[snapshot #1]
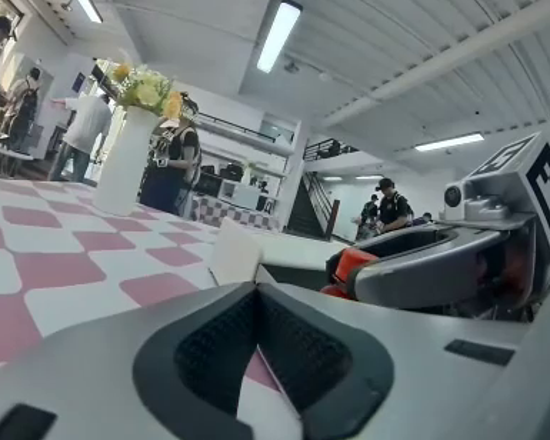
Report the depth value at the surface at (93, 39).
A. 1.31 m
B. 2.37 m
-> B.
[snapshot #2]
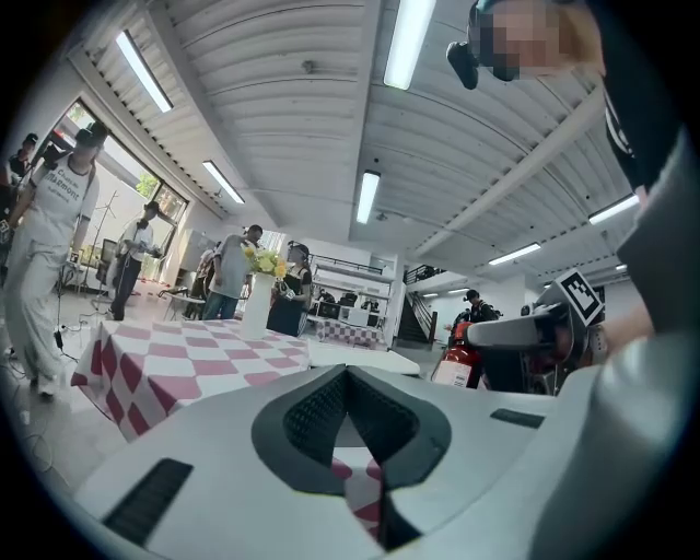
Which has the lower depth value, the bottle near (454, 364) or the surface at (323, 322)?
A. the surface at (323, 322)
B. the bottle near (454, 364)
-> B.
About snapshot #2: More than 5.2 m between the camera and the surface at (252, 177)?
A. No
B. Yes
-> A.
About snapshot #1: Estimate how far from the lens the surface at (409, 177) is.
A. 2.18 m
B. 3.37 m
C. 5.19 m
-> C.
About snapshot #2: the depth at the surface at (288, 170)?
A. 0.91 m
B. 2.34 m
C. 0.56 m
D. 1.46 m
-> B.
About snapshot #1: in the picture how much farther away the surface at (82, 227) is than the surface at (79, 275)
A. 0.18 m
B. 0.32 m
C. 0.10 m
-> C.
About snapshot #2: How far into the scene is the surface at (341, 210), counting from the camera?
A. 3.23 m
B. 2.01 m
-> A.
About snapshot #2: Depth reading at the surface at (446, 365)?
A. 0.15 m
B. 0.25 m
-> A.
